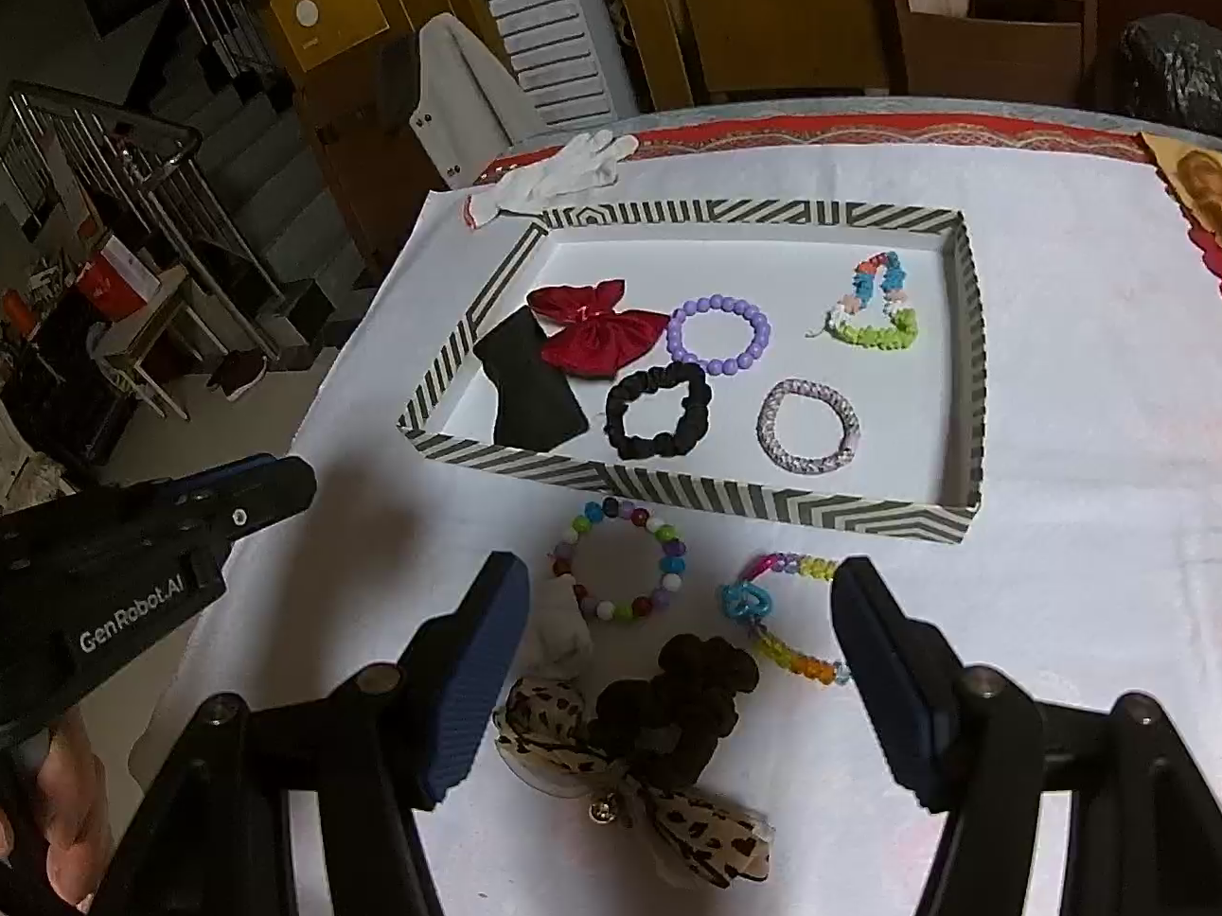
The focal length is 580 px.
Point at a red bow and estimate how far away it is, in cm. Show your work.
Position in the image: (597, 342)
Edge pixels: (554, 335), (668, 322)
Size in the image = √((668 − 554)² + (335 − 322)²) = 115 px
Actual size ≈ 7.2 cm
Depth = focal length × actual size / size in the image = 580 × 7.2 / 115 = 36.3 cm
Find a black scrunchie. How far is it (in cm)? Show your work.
Position in the image: (655, 379)
Edge pixels: (605, 414), (707, 407)
Size in the image = √((707 − 605)² + (414 − 407)²) = 102 px
Actual size ≈ 5.8 cm
Depth = focal length × actual size / size in the image = 580 × 5.8 / 102 = 33.0 cm
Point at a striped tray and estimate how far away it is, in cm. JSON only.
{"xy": [945, 520], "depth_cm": 23.1}
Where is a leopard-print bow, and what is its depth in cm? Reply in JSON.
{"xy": [718, 841], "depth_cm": 16.7}
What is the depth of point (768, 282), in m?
0.384
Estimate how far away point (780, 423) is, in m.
0.312
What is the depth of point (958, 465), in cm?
26.5
